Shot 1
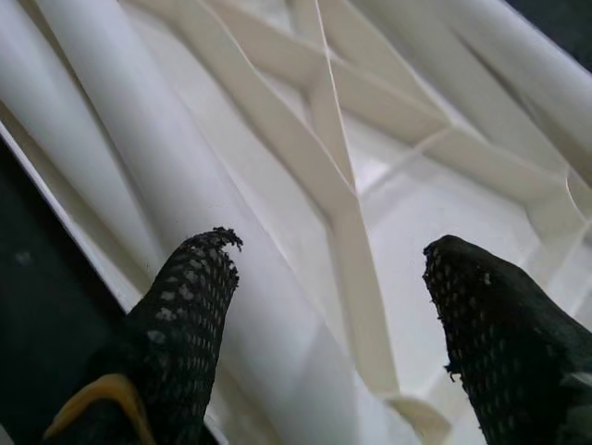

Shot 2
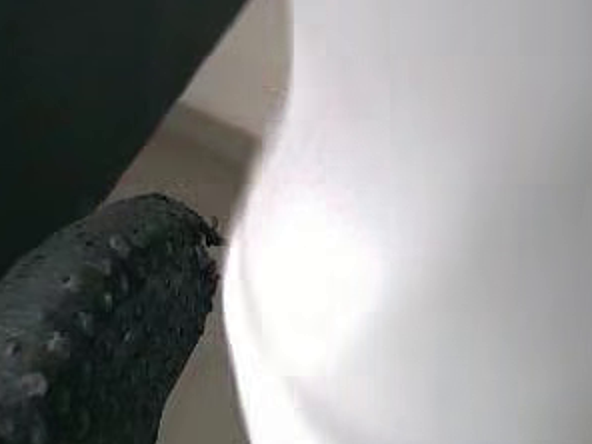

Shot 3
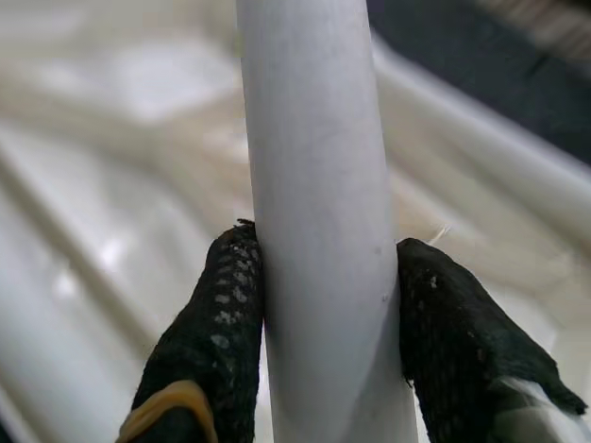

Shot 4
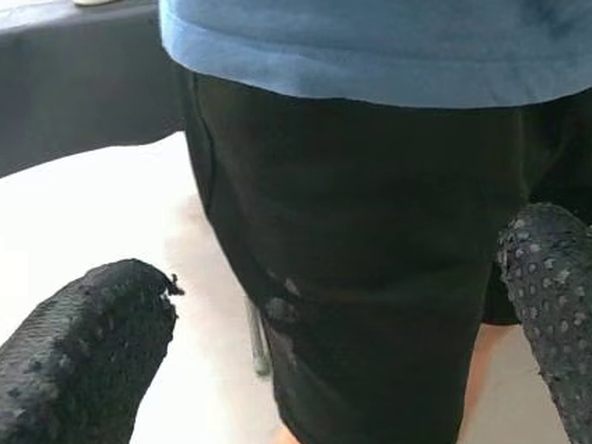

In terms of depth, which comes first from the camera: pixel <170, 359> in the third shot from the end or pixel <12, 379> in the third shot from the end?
Pixel <12, 379> in the third shot from the end.
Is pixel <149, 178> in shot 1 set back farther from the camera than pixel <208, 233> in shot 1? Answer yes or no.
Yes.
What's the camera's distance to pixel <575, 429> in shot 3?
Approx. 50 mm.
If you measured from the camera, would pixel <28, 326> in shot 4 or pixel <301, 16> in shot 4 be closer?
Pixel <28, 326> in shot 4.
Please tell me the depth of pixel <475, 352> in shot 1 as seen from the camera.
Approx. 74 mm.
